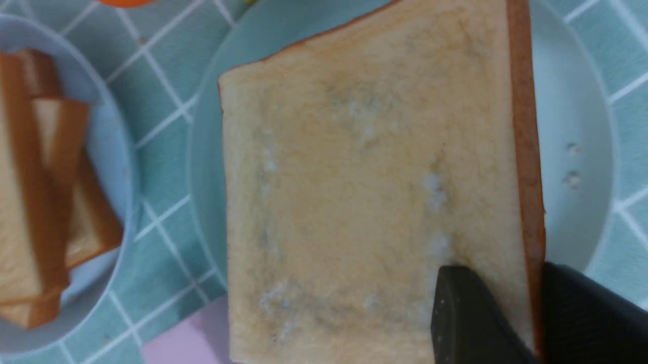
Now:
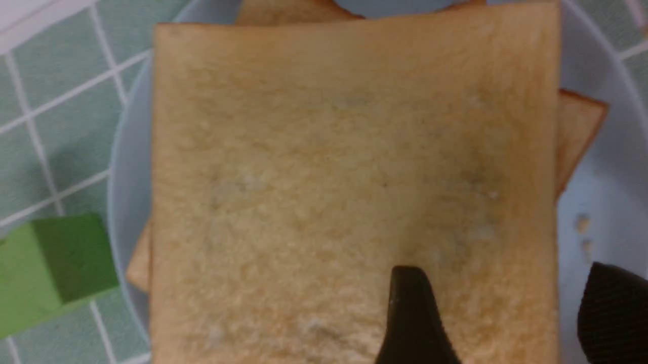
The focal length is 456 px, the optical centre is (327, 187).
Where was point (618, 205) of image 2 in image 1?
[160, 161]
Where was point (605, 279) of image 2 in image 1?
on the gripper
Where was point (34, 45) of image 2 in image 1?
out of view
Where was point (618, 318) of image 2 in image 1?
on the gripper
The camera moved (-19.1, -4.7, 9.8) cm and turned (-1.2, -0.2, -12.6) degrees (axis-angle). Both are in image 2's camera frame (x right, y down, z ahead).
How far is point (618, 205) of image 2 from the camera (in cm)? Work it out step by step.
In image 1: (160, 161)
Lens distortion: small
Corrected for the turn = (160, 161) rotated by (1.2, 0.2, 12.6) degrees = (172, 116)
Disparity in x = 172 - 618 = -446 px
Pixels from centre = 172 - 327 = -155 px
Depth = (focal length * move right - pixels from centre * move ahead) / disparity = (456 * (-19.1) - (-155) * 9.8) / (-446) = (-8709.6 - (-1519)) / (-446) = -7190.6 / (-446) = 16.1 cm
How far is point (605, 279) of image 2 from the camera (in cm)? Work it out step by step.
In image 1: it moves with the camera, so can't triangulate
Estimated depth ~ 11.0 cm
